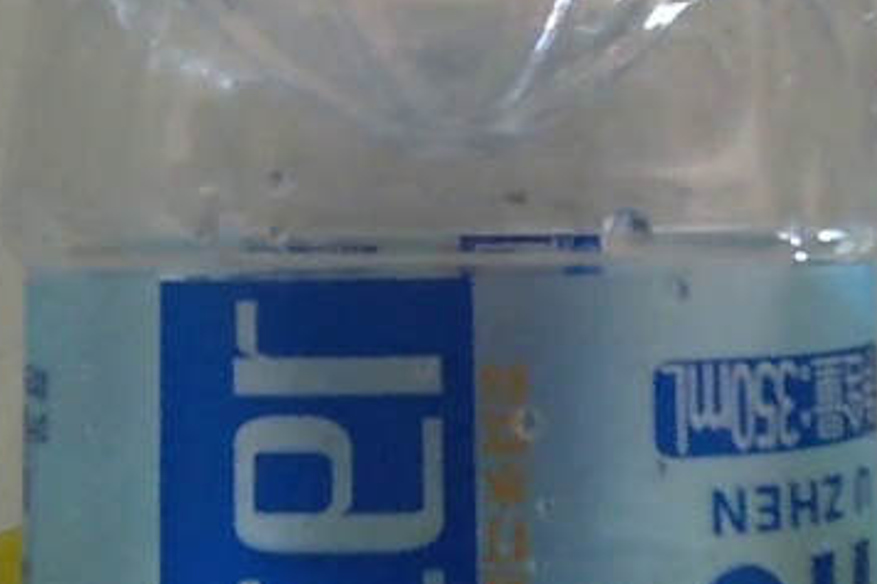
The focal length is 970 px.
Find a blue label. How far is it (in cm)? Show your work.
Location: (319, 402)
Edges: (163, 527), (474, 527)
Span in pixels = 474 − 163 = 311 px
Actual span ≈ 1.7 cm
Distance = focal length × actual span / span in pixels = 970 × 1.7 / 311 = 5.3 cm
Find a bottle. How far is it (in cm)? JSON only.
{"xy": [471, 272], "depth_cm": 5.3}
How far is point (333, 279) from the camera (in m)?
0.053
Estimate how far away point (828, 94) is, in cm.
10.9
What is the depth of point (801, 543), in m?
0.054
